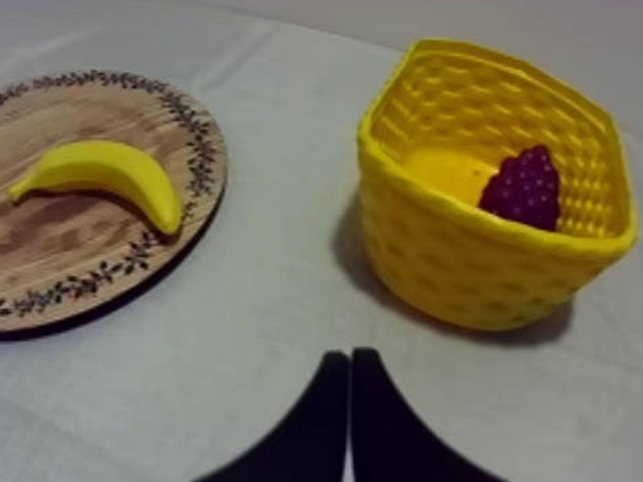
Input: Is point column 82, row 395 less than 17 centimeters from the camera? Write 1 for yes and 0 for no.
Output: 0
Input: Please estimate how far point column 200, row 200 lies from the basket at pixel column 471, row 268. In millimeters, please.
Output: About 191 millimeters.
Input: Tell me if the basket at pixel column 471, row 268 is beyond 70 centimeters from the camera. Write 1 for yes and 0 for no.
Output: 0
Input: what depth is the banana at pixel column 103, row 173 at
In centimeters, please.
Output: About 34.5 centimeters.
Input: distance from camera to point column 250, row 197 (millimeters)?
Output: About 389 millimeters.
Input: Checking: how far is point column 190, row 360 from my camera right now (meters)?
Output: About 0.289 meters.
